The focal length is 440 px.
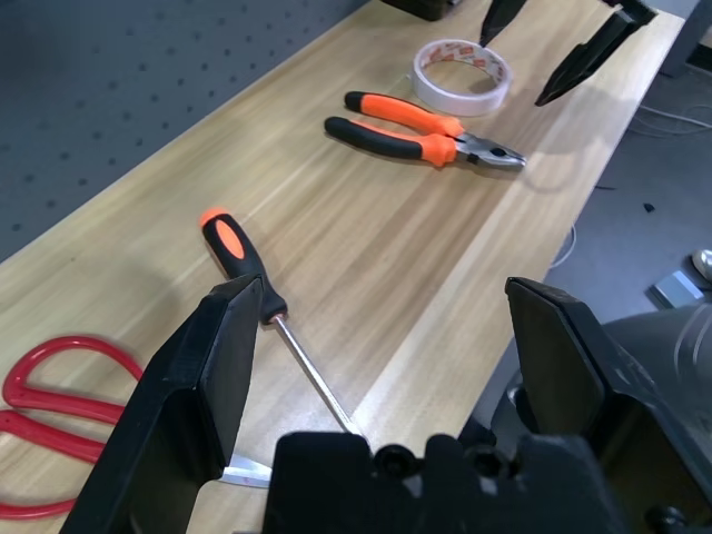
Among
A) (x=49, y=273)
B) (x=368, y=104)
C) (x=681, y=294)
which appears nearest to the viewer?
(x=49, y=273)

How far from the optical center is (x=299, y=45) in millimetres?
404

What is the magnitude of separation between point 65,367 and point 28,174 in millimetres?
118

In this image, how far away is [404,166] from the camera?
0.338 meters

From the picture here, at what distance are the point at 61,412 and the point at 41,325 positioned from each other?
5.9cm

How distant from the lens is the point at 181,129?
34.0 cm

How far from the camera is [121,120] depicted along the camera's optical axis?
0.960ft

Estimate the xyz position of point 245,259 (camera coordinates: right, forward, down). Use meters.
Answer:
(-0.065, 0.266, -0.005)

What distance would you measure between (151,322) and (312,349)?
3.85 inches

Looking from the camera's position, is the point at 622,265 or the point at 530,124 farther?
the point at 622,265

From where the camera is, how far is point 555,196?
33.1cm

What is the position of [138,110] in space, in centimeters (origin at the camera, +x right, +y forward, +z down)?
(-14.7, 29.9, -10.8)

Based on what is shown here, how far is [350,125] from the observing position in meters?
0.338

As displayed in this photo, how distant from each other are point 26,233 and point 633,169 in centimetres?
137.0

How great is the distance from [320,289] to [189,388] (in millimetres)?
201

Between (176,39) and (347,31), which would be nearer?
(176,39)

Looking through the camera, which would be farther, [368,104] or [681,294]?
[681,294]

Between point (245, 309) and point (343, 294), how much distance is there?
0.555 ft

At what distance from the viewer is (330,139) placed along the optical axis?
34.9 cm

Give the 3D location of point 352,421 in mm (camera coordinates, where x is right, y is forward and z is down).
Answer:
(-1, 238, 83)

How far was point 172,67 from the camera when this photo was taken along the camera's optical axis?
0.304 metres

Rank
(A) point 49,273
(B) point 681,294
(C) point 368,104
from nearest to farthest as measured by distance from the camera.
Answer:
(A) point 49,273 → (C) point 368,104 → (B) point 681,294

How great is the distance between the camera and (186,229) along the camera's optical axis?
0.980 ft
